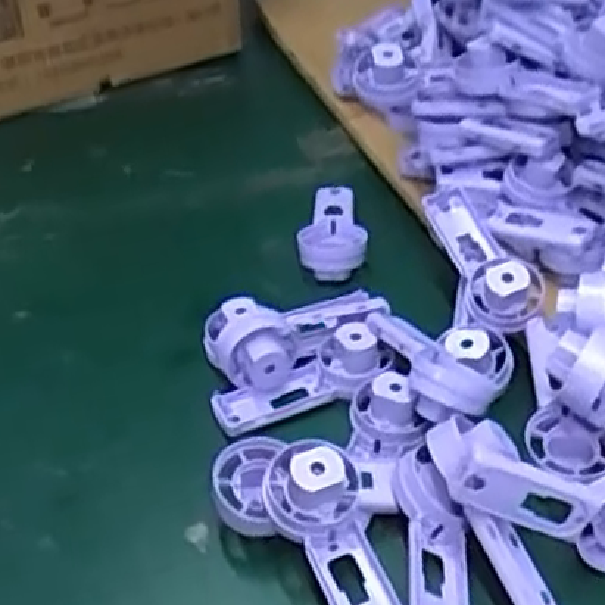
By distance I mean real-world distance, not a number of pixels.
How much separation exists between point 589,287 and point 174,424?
20.9cm

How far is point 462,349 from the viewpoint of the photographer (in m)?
0.471

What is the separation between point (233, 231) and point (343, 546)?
272 mm

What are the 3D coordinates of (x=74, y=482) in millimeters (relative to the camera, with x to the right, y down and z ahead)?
(-105, 82, 453)

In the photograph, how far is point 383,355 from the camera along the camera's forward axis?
483 millimetres

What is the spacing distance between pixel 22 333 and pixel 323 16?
484 millimetres

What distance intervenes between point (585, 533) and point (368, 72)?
11.95 inches

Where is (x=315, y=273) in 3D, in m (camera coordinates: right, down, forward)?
(0.008, -0.017, 0.563)

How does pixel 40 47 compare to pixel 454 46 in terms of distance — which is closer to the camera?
pixel 454 46

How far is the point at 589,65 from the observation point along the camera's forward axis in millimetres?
515

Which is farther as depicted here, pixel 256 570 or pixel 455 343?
pixel 455 343

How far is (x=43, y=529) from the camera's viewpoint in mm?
430

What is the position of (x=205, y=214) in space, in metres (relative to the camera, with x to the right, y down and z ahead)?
(-0.065, -0.060, 0.647)

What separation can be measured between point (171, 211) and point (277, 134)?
12.6 cm

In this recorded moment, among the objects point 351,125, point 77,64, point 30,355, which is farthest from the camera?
point 77,64

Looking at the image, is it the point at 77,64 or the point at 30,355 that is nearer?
the point at 30,355

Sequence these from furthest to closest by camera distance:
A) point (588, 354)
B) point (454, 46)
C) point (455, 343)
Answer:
point (454, 46), point (455, 343), point (588, 354)

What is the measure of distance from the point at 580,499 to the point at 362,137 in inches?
15.70

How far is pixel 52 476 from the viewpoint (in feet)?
1.485

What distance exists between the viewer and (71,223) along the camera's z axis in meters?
0.647

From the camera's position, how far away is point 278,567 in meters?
0.408

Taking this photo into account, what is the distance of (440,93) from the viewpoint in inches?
22.68

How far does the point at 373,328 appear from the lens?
1.605 feet
